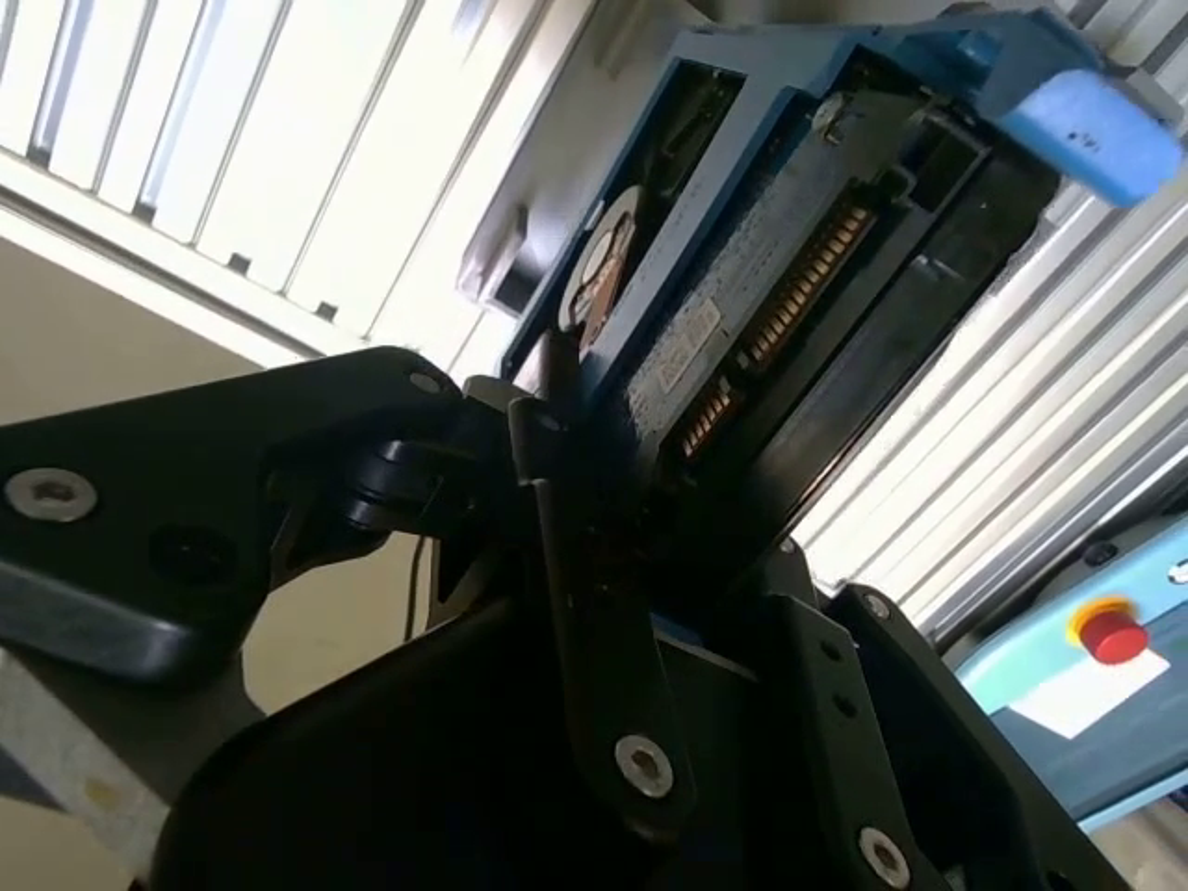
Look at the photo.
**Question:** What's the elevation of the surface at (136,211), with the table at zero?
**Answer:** 0 centimeters

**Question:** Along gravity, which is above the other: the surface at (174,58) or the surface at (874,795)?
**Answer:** the surface at (874,795)

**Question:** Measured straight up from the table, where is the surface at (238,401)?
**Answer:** 24 centimeters

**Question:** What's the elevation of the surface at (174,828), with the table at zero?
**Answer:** 29 centimeters

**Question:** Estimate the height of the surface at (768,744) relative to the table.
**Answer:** 27 centimeters

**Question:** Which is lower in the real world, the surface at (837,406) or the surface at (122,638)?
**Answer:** the surface at (837,406)

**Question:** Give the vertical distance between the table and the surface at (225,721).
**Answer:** 28 centimeters

